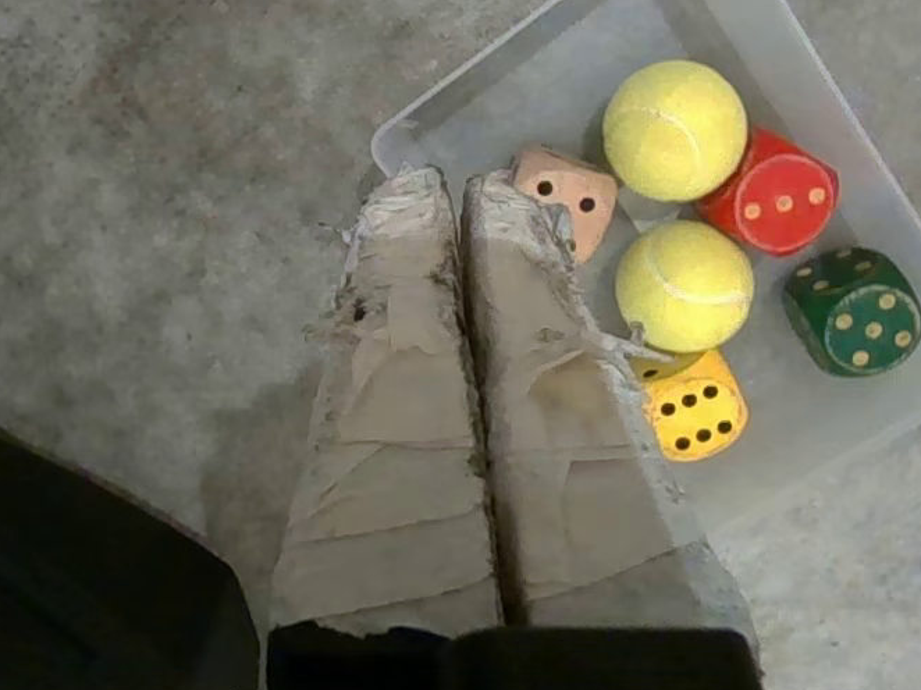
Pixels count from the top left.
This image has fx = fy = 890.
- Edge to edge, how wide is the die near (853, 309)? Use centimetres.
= 5.5
